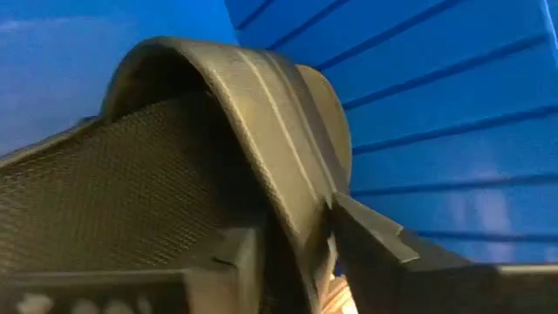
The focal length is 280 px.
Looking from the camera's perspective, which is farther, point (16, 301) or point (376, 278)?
point (376, 278)

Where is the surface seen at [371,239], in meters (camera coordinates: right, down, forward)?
(0.024, 0.021, 0.071)

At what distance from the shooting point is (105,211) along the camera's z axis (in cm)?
10.9

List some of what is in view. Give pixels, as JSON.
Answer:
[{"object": "rubbery matt slide", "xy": [218, 130]}]

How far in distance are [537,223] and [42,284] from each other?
0.190 metres

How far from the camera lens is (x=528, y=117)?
0.128 m

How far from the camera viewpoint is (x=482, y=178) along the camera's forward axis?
0.149 m

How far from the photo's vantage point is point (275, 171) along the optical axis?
0.093 metres

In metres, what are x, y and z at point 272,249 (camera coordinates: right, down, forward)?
(-0.002, 0.032, 0.097)

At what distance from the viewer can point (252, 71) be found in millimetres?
104

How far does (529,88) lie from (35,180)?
20.5 centimetres

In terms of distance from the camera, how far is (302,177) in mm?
104

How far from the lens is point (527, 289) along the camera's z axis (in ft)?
0.121

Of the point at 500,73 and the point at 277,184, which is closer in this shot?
the point at 277,184

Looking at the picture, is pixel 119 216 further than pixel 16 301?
Yes

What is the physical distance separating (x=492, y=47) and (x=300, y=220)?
121 mm

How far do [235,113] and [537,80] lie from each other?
0.132 metres

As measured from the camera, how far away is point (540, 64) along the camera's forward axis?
0.396 ft
